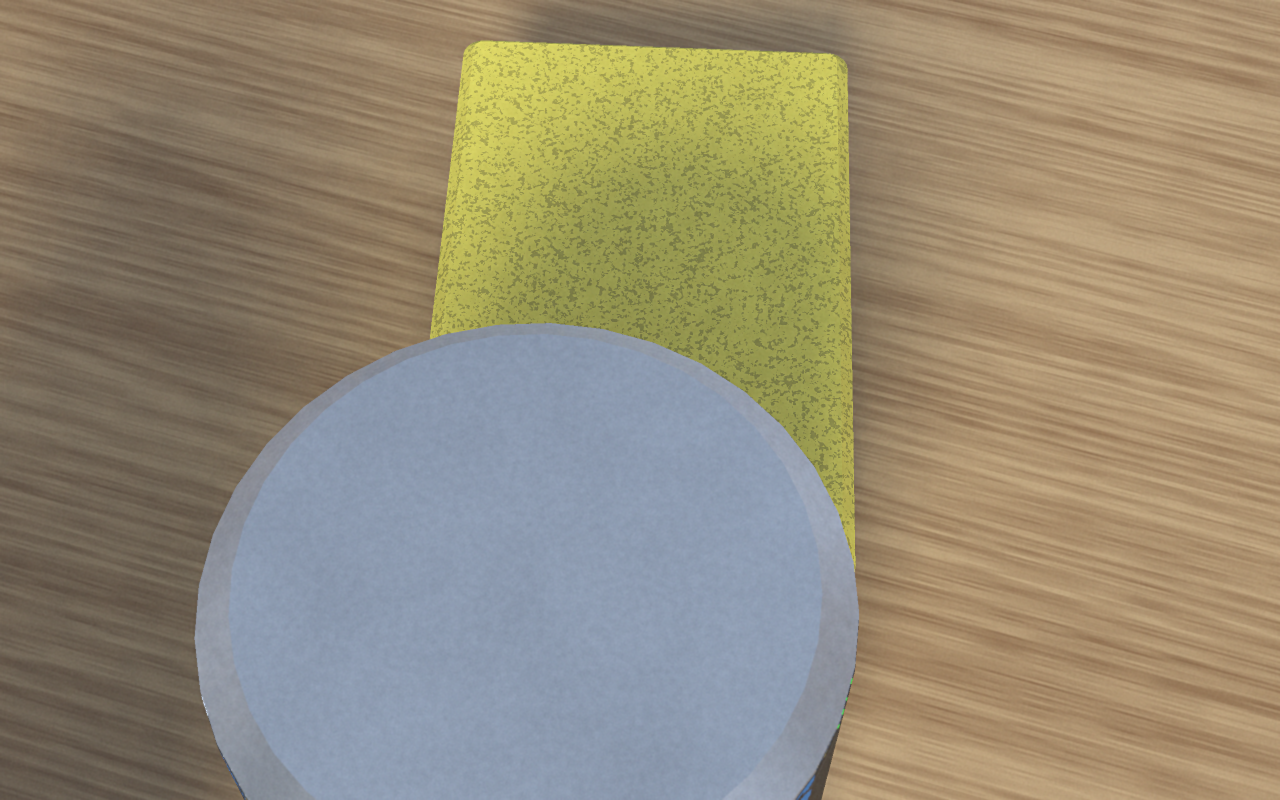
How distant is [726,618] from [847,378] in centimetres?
12.0

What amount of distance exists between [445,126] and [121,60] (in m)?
0.07

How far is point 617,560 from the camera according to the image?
189 millimetres

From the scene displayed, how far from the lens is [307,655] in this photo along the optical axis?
184 mm

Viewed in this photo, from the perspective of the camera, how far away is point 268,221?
360mm

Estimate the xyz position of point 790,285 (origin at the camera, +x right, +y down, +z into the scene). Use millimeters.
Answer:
(24, -18, 308)

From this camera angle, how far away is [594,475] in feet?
0.64

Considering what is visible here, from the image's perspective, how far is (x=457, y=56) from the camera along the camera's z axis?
1.252 feet

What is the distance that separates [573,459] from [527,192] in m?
0.13

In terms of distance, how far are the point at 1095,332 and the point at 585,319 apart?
0.334ft

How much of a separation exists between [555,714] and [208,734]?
0.14 m

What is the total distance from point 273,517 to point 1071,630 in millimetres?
169

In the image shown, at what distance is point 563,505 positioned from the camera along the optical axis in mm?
192

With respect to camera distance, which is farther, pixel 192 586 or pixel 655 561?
pixel 192 586

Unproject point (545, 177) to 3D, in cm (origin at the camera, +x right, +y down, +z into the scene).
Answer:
(-1.6, -3.7, 31.9)

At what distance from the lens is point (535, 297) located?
307 millimetres

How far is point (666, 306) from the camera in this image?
0.31 metres

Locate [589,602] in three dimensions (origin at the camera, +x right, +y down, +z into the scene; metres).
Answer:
(-0.005, 0.020, 0.187)

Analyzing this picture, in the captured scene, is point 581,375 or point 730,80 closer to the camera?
point 581,375

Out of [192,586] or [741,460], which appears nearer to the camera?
[741,460]

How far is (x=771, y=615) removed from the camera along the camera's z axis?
18.6cm
